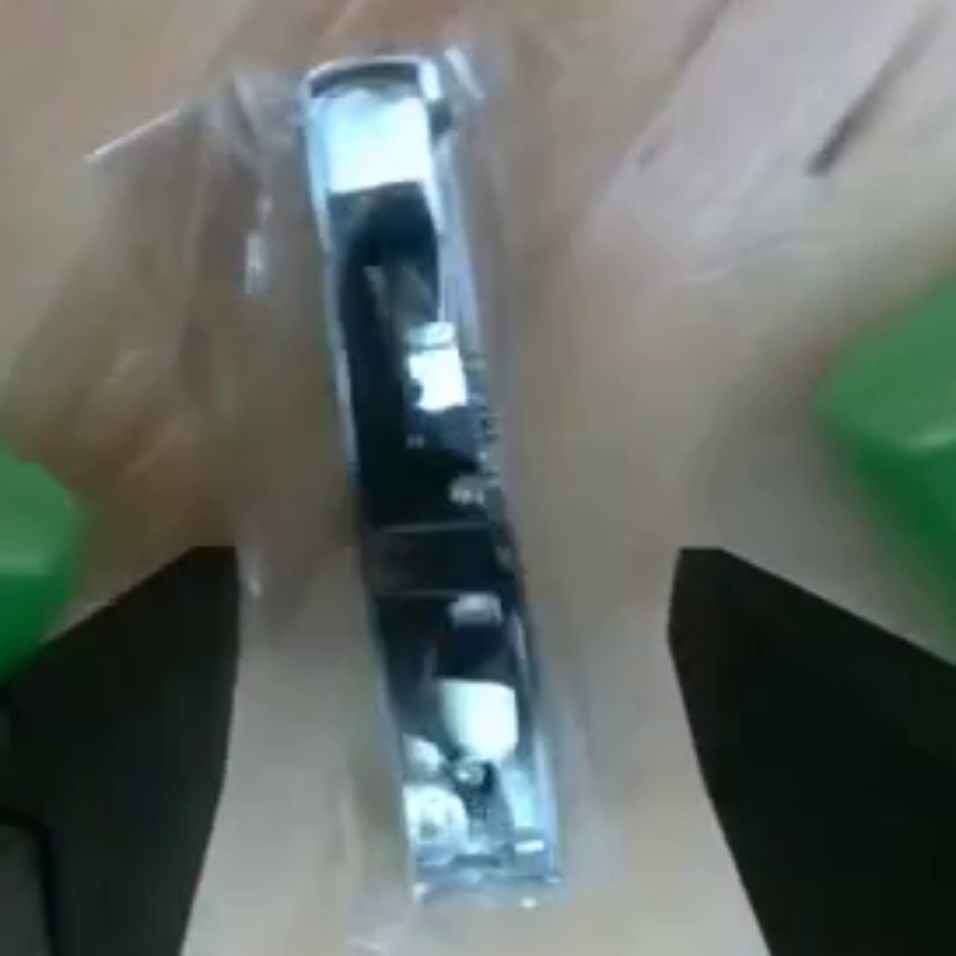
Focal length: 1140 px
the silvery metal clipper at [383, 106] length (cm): 8
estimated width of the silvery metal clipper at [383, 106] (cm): 1
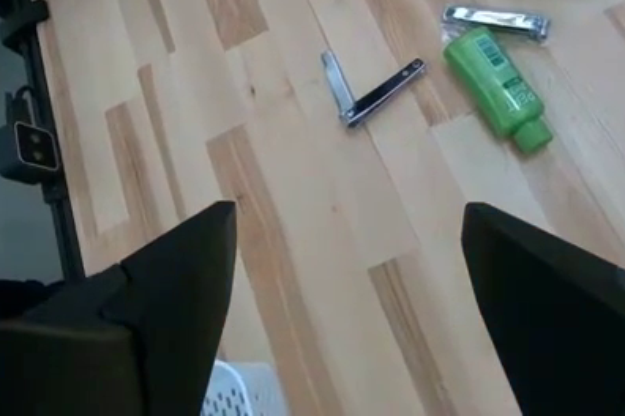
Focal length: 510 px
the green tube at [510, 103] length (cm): 10
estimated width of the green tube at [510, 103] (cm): 4
